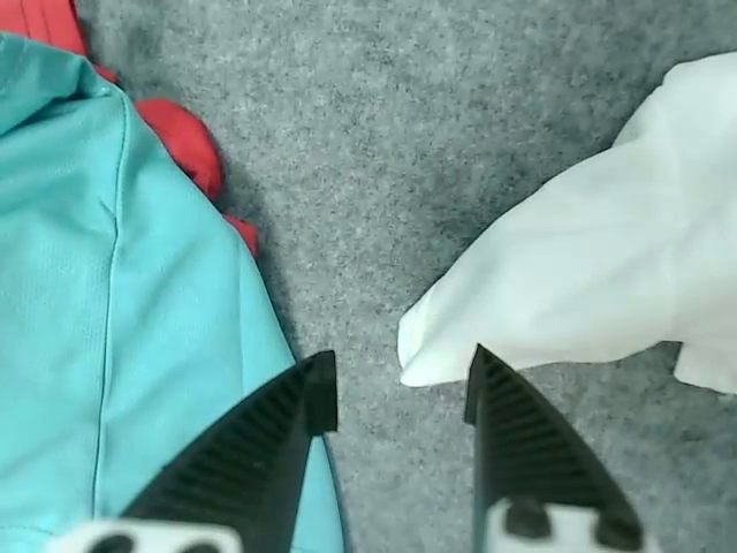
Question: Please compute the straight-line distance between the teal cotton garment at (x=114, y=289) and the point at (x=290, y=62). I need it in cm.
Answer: I get 9.3 cm.

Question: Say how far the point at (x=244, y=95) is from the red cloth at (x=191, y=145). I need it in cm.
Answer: Around 2.5 cm, point to point.

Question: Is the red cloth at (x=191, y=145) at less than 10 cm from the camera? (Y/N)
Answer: N

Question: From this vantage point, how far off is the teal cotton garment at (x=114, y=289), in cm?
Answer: 16.2 cm, roughly.

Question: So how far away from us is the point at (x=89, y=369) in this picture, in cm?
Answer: Approximately 16.7 cm.

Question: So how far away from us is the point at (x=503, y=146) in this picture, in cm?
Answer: It's roughly 17.5 cm from the lens.

